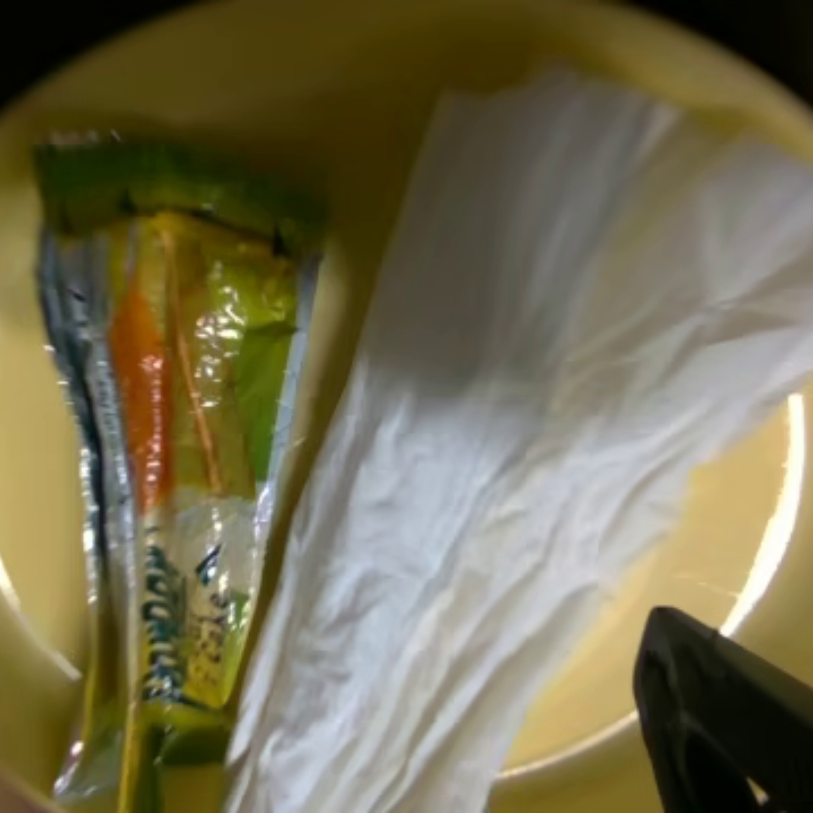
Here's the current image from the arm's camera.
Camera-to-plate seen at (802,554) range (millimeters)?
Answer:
140mm from the camera.
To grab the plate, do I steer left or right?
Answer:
right
